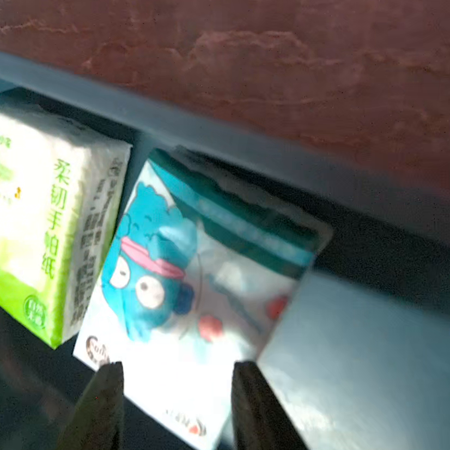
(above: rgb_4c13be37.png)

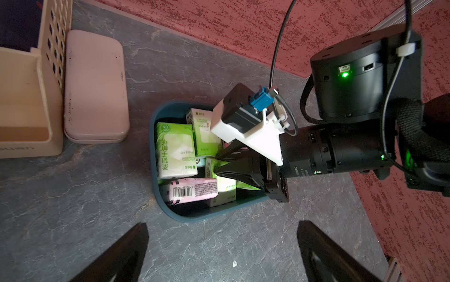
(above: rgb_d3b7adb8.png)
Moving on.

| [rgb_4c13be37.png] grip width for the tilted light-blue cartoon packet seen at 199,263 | 52 millimeters |
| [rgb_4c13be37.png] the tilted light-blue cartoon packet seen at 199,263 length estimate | 74 millimeters |
